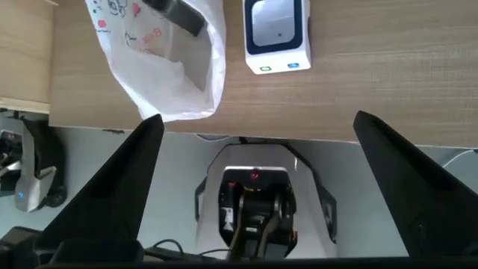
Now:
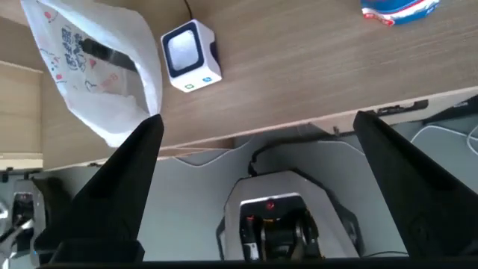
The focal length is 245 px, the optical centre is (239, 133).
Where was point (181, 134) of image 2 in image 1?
[239, 124]
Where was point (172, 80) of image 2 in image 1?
[248, 57]
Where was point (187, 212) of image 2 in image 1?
[189, 186]
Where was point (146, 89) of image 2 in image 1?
[215, 63]
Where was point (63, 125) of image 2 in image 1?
[79, 77]
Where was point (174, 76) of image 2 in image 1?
[254, 53]
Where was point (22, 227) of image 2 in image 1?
[8, 168]
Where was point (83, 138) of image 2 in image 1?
[104, 99]
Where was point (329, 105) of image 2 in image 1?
[457, 136]
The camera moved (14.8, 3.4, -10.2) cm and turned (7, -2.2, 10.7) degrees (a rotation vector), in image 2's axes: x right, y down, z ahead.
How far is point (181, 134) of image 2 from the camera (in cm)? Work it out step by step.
Match in image 1: (239, 124)
Lens distortion: small
Corrected for the turn = (239, 124) rotated by (-7, 2.2, -10.7) degrees = (250, 153)
Parallax in x = 250 - 181 = 69 px
Pixels from centre = 250 - 239 = 11 px
Depth = (focal length × move right - pixels from centre × move ahead) / parallax = (245 × 14.8 - 11 × (-10.2)) / 69 = (3626 - (-112.2)) / 69 = 3738.2 / 69 = 54.2 cm
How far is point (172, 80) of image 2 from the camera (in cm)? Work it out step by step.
Match in image 1: (248, 57)
Lens distortion: small
Corrected for the turn = (248, 57) rotated by (-7, 2.2, -10.7) degrees = (246, 87)
Parallax in x = 246 - 172 = 74 px
Pixels from centre = 246 - 239 = 7 px
Depth = (focal length × move right - pixels from centre × move ahead) / parallax = (245 × 14.8 - 7 × (-10.2)) / 74 = (3626 - (-71.4)) / 74 = 3697.4 / 74 = 50.0 cm
